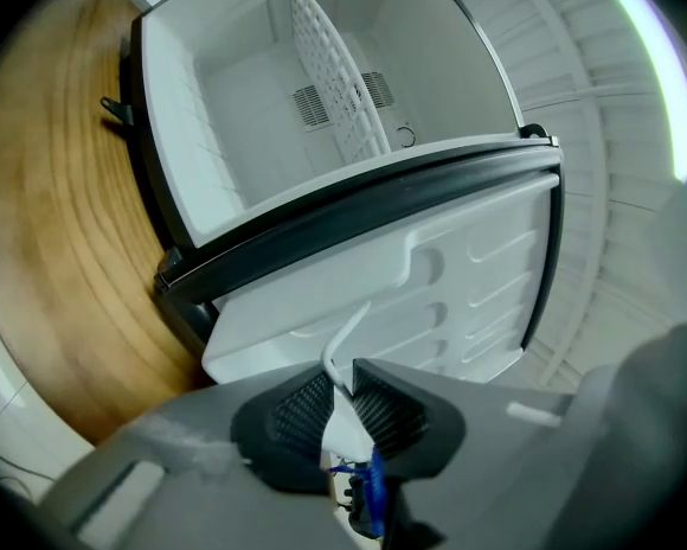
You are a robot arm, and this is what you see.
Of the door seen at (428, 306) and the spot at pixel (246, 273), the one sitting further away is the door seen at (428, 306).
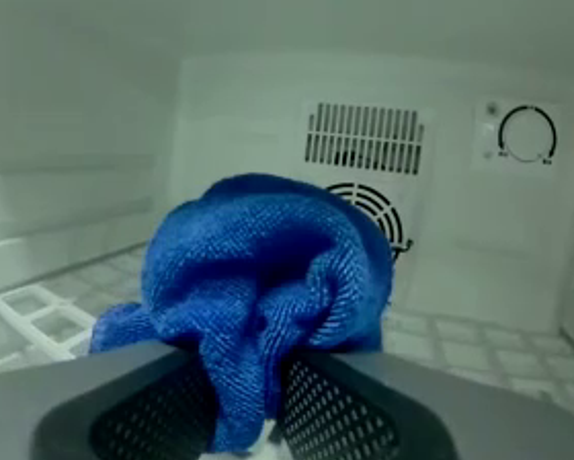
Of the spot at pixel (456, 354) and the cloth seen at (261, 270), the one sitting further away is the spot at pixel (456, 354).
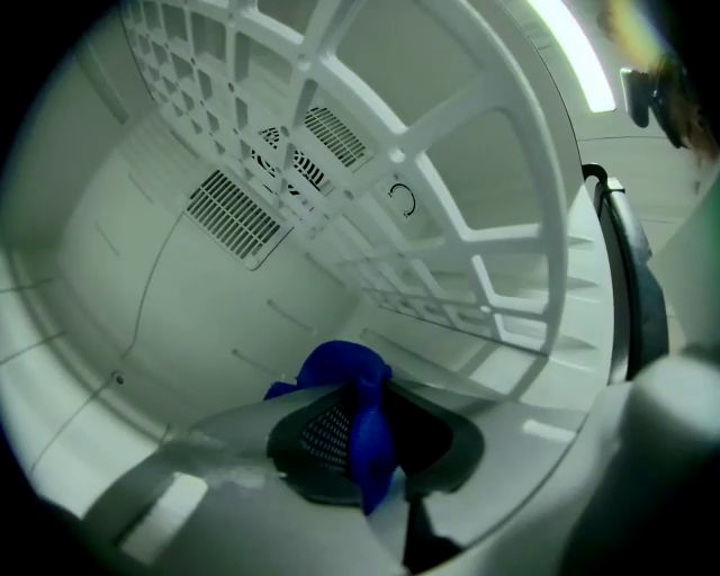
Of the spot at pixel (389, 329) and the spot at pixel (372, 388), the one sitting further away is the spot at pixel (389, 329).
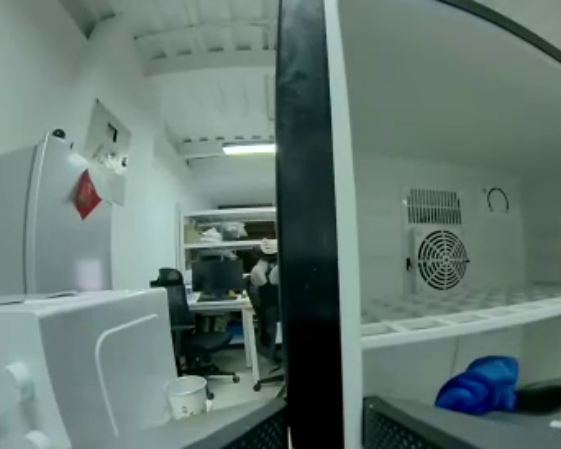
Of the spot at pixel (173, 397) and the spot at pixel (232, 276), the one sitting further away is the spot at pixel (232, 276).
